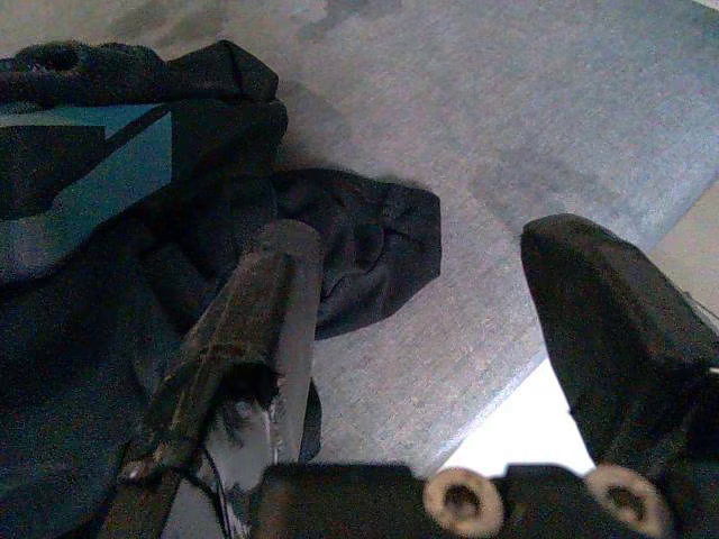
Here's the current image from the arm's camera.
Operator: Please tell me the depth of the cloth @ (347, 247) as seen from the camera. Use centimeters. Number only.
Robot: 20.0
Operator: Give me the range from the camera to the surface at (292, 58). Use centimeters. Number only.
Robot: 27.2
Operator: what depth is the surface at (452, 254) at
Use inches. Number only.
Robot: 8.6
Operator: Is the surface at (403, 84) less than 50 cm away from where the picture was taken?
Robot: Yes.
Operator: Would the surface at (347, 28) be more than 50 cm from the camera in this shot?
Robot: No.
